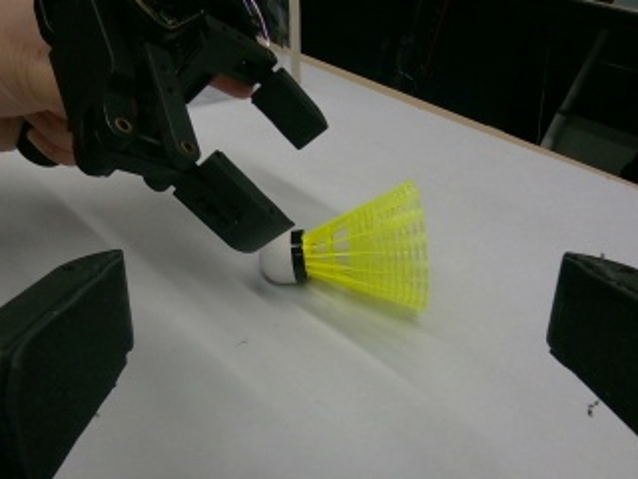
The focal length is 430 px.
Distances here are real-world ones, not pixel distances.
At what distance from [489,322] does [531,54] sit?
1678 mm

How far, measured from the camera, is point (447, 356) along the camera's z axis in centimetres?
20.5

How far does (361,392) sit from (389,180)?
199 millimetres

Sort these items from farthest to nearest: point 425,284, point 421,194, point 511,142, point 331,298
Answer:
point 511,142 → point 421,194 → point 331,298 → point 425,284

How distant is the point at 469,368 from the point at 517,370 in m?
0.024

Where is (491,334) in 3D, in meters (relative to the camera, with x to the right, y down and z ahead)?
(0.087, 0.048, 0.221)

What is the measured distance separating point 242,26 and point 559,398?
230mm

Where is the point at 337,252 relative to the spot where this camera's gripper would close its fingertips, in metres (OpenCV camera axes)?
(0.004, 0.000, 0.095)

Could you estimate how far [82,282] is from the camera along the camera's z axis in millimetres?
69

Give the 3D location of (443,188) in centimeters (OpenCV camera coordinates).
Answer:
(9.8, -4.0, 34.6)

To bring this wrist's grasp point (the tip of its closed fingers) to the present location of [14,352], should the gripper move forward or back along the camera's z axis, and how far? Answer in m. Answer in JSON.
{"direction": "back", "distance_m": 0.061}

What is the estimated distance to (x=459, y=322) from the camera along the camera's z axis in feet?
0.736

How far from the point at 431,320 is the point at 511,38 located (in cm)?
166.9

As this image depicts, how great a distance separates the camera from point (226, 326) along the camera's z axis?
197 millimetres

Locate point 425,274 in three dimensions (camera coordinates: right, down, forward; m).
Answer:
(0.048, 0.016, 0.197)

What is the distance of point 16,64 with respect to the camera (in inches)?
6.07

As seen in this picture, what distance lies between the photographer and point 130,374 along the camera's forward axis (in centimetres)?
16.9

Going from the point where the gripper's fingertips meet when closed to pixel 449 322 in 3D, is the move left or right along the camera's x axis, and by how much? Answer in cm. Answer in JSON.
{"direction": "right", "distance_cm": 6.2}

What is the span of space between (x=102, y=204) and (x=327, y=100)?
291 millimetres

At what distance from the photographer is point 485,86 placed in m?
1.713

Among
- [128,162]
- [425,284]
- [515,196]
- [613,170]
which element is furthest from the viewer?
[613,170]

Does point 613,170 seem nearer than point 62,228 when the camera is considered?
No

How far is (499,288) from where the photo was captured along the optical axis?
25.4cm

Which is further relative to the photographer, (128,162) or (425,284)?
(425,284)

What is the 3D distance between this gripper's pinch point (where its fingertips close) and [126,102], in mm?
81

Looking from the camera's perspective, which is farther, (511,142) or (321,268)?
(511,142)

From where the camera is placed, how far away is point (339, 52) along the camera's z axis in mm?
1770
